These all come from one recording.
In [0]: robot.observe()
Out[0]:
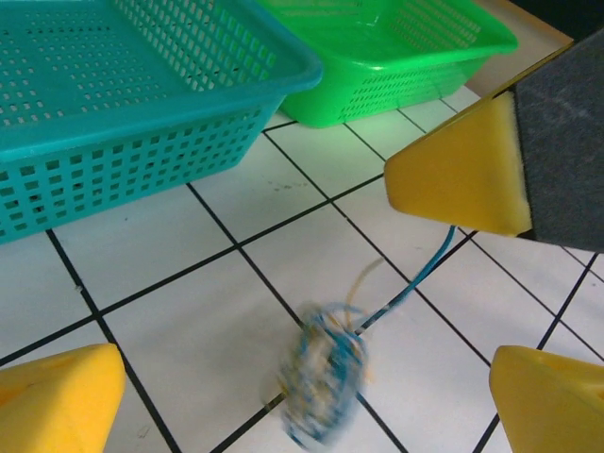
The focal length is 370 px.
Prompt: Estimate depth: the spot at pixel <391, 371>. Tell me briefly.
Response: Roughly 0.247m from the viewpoint.

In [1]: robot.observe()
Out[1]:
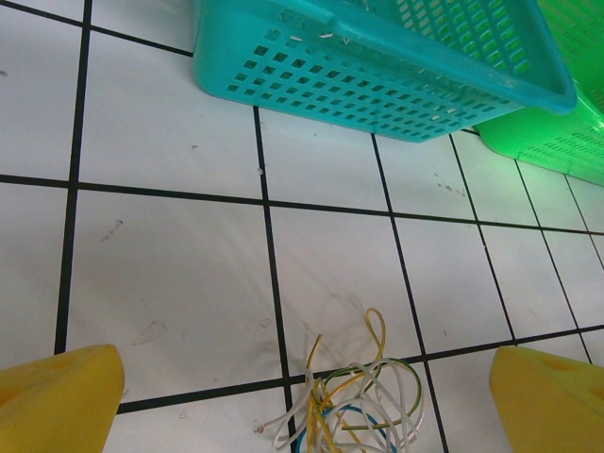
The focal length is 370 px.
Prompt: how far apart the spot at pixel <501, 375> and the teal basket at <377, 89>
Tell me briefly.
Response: Looks like 0.174m.

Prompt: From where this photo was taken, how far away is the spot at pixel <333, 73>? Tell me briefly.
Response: 0.204m.

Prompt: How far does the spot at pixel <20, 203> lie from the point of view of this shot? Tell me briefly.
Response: The camera is 0.161m from the spot at pixel <20, 203>.

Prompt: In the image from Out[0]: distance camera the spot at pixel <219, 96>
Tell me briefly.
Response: The depth is 0.199m.

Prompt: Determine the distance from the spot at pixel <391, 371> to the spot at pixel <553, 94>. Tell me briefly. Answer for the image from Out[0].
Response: Straight line: 0.208m.

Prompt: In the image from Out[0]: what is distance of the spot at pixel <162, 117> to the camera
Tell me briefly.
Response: Roughly 0.177m from the viewpoint.

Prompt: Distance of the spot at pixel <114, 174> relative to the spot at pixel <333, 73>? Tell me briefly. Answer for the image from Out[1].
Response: Roughly 0.127m in a straight line.

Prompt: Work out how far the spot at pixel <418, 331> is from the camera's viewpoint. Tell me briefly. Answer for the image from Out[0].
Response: Close to 0.272m.

